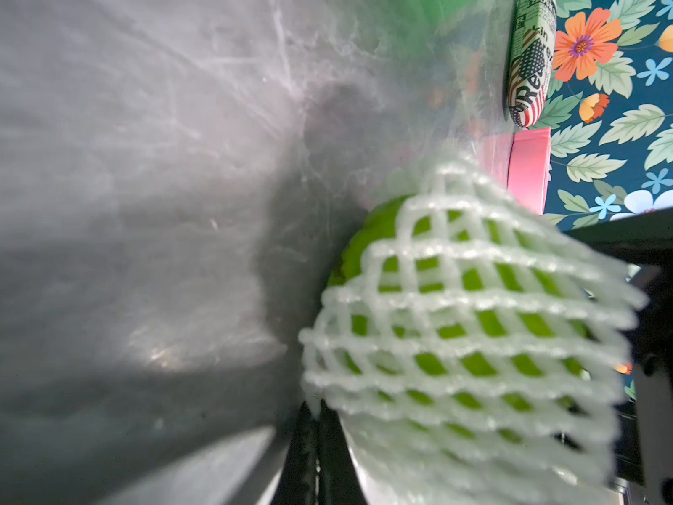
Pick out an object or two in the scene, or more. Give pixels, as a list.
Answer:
- net [457, 305]

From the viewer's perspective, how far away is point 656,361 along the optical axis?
102mm

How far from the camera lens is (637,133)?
0.476 meters

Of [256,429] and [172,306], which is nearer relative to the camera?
[172,306]

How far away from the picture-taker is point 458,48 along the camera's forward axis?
0.644 feet

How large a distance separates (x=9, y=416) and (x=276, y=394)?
0.189 feet

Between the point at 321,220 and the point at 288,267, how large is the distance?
0.066ft

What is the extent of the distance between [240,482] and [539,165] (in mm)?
470

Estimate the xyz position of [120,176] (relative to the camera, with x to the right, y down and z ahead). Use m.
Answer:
(-0.039, -0.013, 0.049)

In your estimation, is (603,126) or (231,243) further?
(603,126)

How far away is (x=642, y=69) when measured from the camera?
451 millimetres

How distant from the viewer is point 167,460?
6.0cm

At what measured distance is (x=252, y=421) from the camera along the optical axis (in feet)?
0.258

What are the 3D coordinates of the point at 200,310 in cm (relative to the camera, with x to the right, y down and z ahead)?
(-3.2, 1.2, 6.4)

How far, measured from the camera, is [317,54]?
8.6 centimetres

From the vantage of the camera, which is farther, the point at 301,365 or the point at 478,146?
the point at 478,146

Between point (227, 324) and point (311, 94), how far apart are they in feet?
0.219

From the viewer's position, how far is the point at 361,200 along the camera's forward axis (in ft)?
0.371
